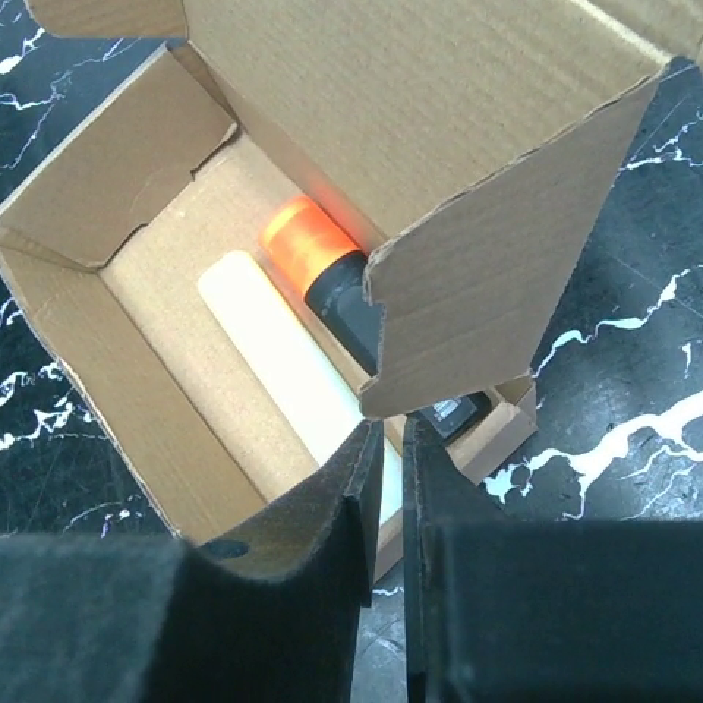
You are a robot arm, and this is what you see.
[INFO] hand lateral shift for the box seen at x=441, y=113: right by 1.3 centimeters
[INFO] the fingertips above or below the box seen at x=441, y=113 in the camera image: below
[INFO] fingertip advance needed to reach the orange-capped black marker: 9.4 centimeters
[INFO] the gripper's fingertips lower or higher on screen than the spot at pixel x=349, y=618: higher
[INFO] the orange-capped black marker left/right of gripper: left
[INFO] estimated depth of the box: 13.8 centimeters
